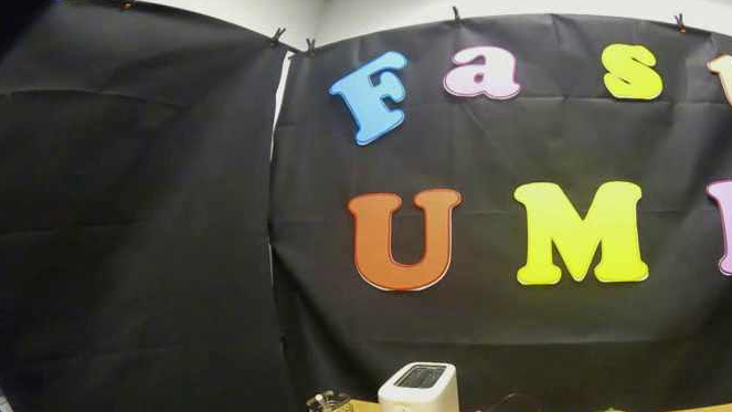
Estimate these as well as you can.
**Question:** What's the range from the camera to point (600, 151)?
**Answer:** 28.4 inches

**Question:** Is it point (216, 298) or point (404, 17) that's closer to the camera?
**Answer:** Point (216, 298)

**Question:** Depth estimate for point (643, 56), please.
**Answer:** 28.4 inches

**Question:** Which is the more faraway one, point (517, 388) or point (242, 334)?
**Answer:** Point (242, 334)

